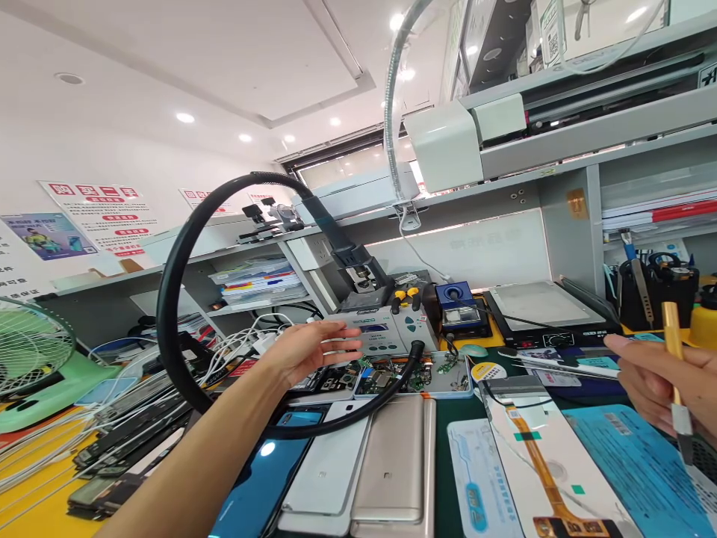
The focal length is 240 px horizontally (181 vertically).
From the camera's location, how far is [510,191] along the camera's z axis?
1.541 feet

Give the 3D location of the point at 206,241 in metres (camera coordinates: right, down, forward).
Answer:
(-0.306, -0.076, 0.552)

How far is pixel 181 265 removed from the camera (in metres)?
0.301

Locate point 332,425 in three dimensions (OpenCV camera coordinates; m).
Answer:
(-0.032, 0.279, 0.331)

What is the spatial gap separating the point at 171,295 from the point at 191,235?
8.9cm

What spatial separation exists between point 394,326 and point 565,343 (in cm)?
26.5

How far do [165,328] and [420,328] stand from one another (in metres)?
0.326

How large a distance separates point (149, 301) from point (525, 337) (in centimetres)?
124.8

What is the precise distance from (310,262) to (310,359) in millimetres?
246

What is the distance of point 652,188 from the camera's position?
27.5cm

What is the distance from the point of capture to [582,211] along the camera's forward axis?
321 mm

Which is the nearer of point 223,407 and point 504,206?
point 223,407

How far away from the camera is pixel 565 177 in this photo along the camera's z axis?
1.116 ft

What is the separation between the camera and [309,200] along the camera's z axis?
387 millimetres

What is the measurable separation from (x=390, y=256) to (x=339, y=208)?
0.894 ft

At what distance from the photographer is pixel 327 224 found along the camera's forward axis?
0.412 meters

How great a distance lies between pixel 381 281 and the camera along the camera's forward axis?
472 mm

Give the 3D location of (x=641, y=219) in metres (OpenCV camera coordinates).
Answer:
(0.413, -0.098, 0.287)

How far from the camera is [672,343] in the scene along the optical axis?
13.9 centimetres
